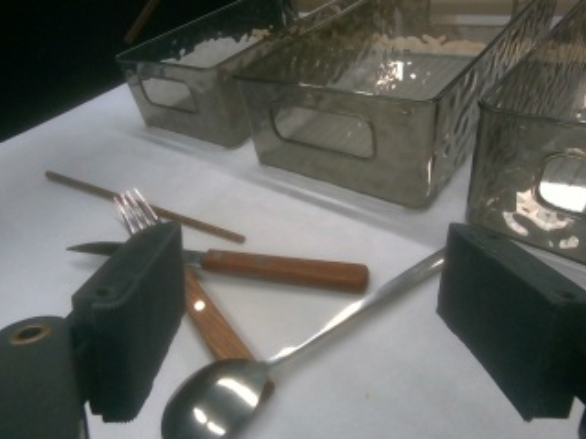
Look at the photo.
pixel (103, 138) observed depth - 433 millimetres
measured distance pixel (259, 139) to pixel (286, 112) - 44 millimetres
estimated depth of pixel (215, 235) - 277 millimetres
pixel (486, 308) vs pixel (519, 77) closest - Pixel (486, 308)
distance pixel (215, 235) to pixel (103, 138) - 243 millimetres
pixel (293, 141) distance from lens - 293 millimetres
